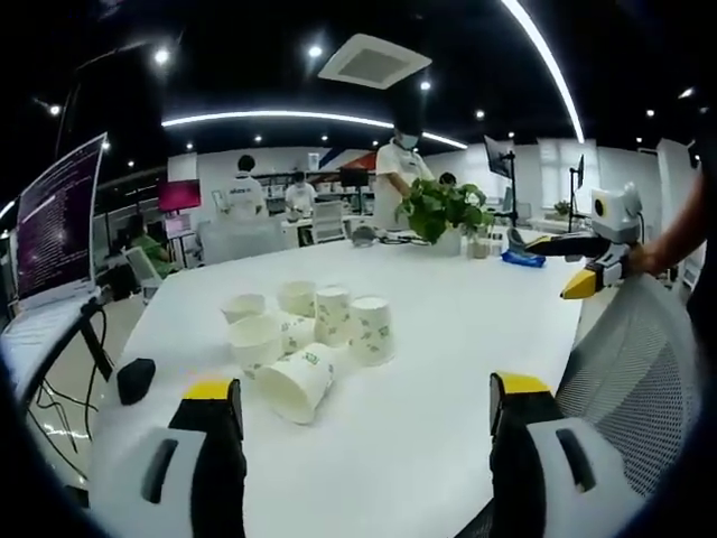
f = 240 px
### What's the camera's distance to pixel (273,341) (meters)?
0.240 m

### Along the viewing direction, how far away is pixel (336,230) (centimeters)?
327.3 cm

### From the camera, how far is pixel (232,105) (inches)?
99.5 in

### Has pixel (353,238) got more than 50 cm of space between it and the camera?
yes

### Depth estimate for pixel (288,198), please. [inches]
159.4 in

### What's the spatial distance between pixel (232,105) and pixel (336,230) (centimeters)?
259.9 cm

